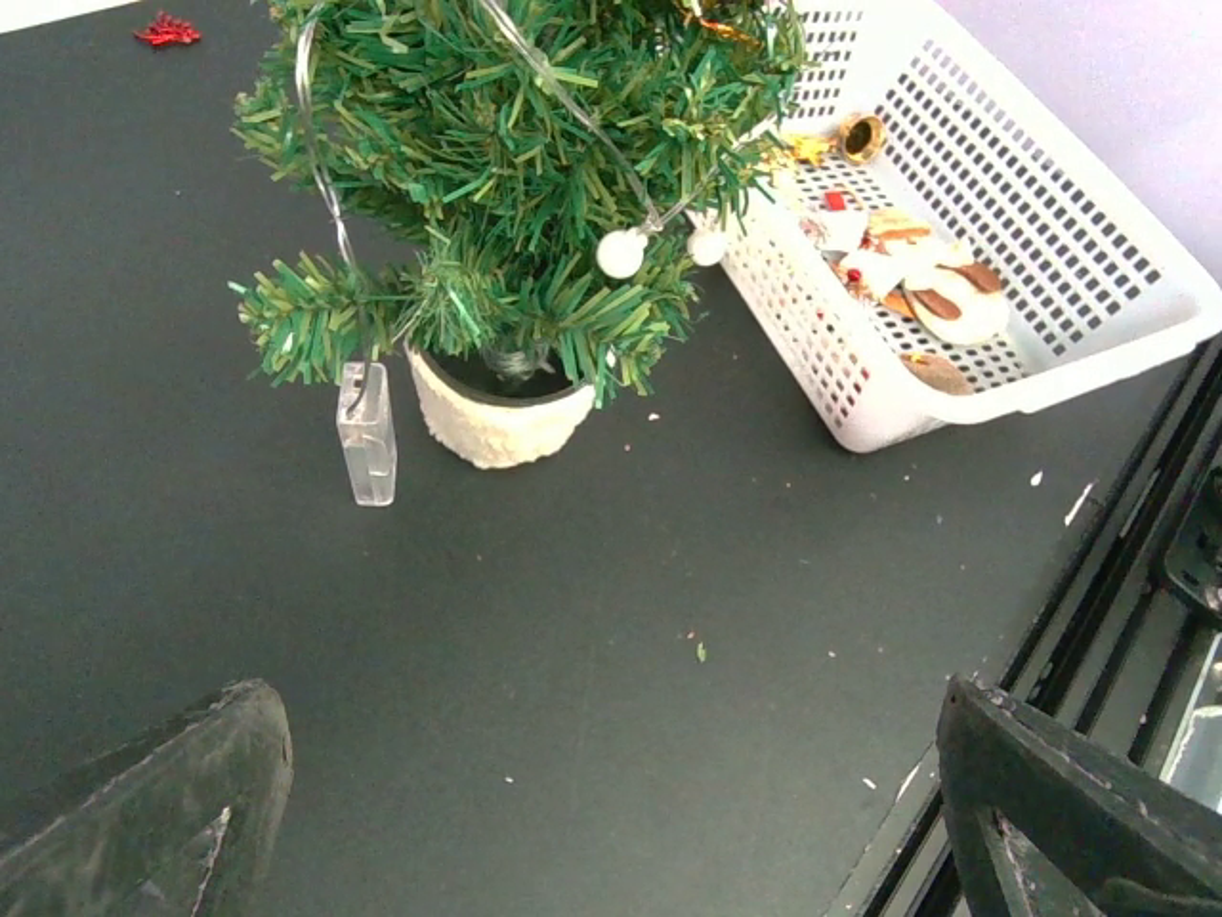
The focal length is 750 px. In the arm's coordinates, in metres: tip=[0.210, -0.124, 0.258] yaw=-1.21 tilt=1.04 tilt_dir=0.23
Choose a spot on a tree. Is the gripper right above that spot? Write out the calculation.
Tree: at (447, 144)
Where the gripper would land: (488, 876)
Offset right in the picture ≈ -0.044 m
Offset up in the picture ≈ 0.173 m
Picture right, in the arm's axes = (cos(yaw), sin(yaw)) = (cos(-1.21), sin(-1.21)) = (0.353, -0.936)
Picture up, in the arm's axes = (-sin(yaw), cos(yaw)) = (0.936, 0.353)
Move = offset right × picture right + offset up × picture up = -0.044 × (0.353, -0.936) + 0.173 × (0.936, 0.353) = (0.146, 0.102) m
Target = tip + move = (0.210, -0.124) + (0.146, 0.102) = (0.356, -0.022) m
Length of the move = √(0.146² + 0.102²) = 0.178 m
Lined up (within 0.02 m)? 0.178 ≥ 0.02, so no
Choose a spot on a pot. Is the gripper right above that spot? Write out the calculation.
Pot: at (499, 430)
Where the gripper would land: (488, 876)
Offset right in the picture ≈ -0.017 m
Offset up in the picture ≈ 0.183 m
Picture right, in the arm's axes = (cos(yaw), sin(yaw)) = (cos(-1.21), sin(-1.21)) = (0.353, -0.936)
Picture up, in the arm's axes = (-sin(yaw), cos(yaw)) = (0.936, 0.353)
Move = offset right × picture right + offset up × picture up = -0.017 × (0.353, -0.936) + 0.183 × (0.936, 0.353) = (0.165, 0.081) m
Target = tip + move = (0.210, -0.124) + (0.165, 0.081) = (0.375, -0.043) m
Length of the move = √(0.165² + 0.081²) = 0.184 m
Lined up (within 0.02 m)? 0.184 ≥ 0.02, so no
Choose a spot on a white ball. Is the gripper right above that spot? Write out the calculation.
White ball: at (621, 249)
Where the gripper would land: (488, 876)
Offset right in the picture ≈ 0.013 m
Offset up in the picture ≈ 0.166 m
Picture right, in the arm's axes = (cos(yaw), sin(yaw)) = (cos(-1.21), sin(-1.21)) = (0.353, -0.936)
Picture up, in the arm's axes = (-sin(yaw), cos(yaw)) = (0.936, 0.353)
Move = offset right × picture right + offset up × picture up = 0.013 × (0.353, -0.936) + 0.166 × (0.936, 0.353) = (0.160, 0.046) m
Target = tip + move = (0.210, -0.124) + (0.160, 0.046) = (0.370, -0.078) m
Length of the move = √(0.160² + 0.046²) = 0.166 m
Lined up (within 0.02 m)? 0.166 ≥ 0.02, so no
